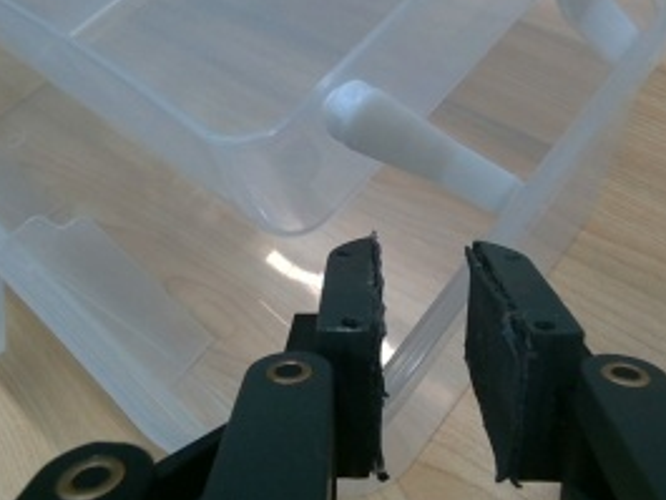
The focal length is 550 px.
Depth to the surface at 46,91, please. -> The camera depth at the surface at 46,91 is 0.340 metres.
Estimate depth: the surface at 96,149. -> Relative to the camera, the surface at 96,149 sits at a depth of 0.305 metres.
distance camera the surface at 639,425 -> The surface at 639,425 is at a depth of 0.059 metres.
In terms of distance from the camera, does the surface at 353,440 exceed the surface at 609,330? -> no
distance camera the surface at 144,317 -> From where the picture was taken, the surface at 144,317 is about 0.243 metres away.
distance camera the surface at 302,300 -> The camera is separated from the surface at 302,300 by 0.230 metres.
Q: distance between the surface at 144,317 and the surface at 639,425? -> The direct distance between the surface at 144,317 and the surface at 639,425 works out to 0.217 metres.
